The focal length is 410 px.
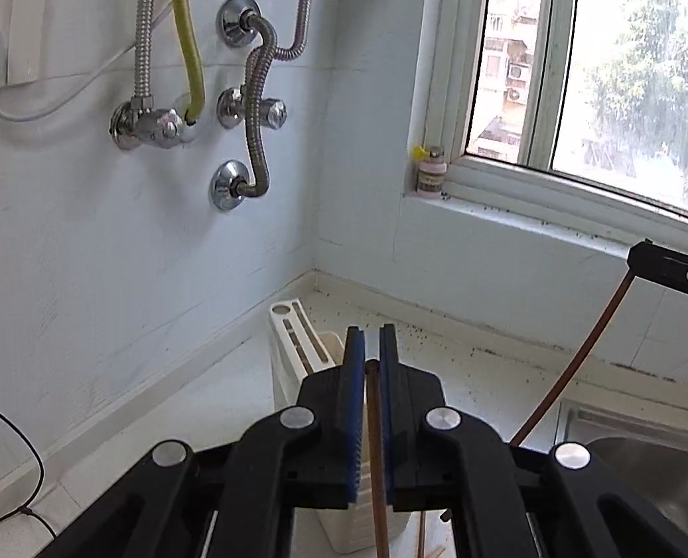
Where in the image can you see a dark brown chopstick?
(378, 473)

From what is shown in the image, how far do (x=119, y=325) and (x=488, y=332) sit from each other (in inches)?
20.88

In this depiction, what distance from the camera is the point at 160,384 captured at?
1.562 feet

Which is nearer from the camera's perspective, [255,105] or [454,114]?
[255,105]

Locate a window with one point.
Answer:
[635,17]

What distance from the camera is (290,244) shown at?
26.31 inches

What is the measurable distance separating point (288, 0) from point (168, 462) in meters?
0.549

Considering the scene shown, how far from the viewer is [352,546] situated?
1.057 ft

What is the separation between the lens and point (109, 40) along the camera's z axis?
0.905ft

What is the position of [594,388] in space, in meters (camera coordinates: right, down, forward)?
(0.394, 0.185, 0.546)

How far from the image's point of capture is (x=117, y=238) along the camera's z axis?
1.232 ft

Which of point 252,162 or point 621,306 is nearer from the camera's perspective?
point 252,162

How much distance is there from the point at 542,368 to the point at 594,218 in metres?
0.254

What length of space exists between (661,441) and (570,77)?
0.592 meters

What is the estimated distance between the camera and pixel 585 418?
0.495 metres

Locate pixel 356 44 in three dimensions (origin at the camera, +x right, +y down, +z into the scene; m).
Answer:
(0.014, -0.357, 0.551)

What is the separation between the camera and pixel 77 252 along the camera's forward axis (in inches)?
13.18

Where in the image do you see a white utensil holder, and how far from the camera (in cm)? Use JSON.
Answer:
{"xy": [302, 362], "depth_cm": 34.2}

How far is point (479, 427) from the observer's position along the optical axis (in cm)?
7.7

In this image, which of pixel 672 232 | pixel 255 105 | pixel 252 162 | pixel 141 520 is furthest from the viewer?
pixel 672 232
